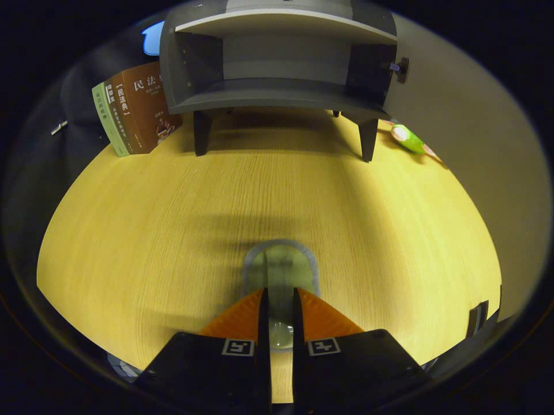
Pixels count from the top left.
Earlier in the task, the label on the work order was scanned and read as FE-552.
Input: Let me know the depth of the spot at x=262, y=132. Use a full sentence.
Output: The spot at x=262, y=132 appears at a camera distance of 38.1 centimeters.
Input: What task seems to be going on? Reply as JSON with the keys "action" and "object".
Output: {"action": "pick up", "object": "rounded grey-edged object"}
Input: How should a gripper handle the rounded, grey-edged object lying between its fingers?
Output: Line the fingers up on either side of it and close them gently so it doesn't slip or get damaged.
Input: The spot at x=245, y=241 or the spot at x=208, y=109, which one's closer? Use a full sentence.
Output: In the depth comparison of the spot at x=208, y=109 and the spot at x=245, y=241, the closer one is the spot at x=245, y=241.
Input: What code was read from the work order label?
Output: FE-552
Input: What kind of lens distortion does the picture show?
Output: Strong fisheye distortion with dark edges
